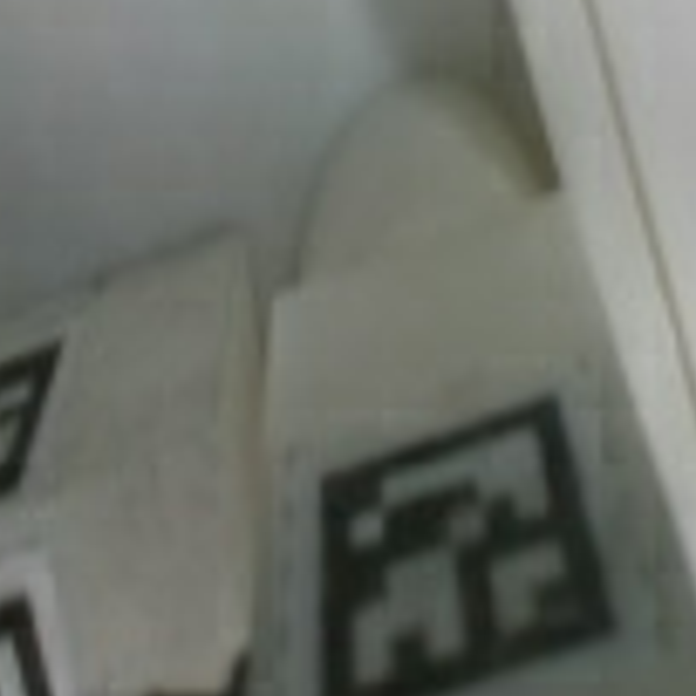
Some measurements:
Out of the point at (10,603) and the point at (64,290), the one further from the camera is the point at (64,290).
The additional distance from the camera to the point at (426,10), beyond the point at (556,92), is 0.9 inches.
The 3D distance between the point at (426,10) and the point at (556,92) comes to 1.1 inches.
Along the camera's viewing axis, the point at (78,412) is 4.5 inches out.
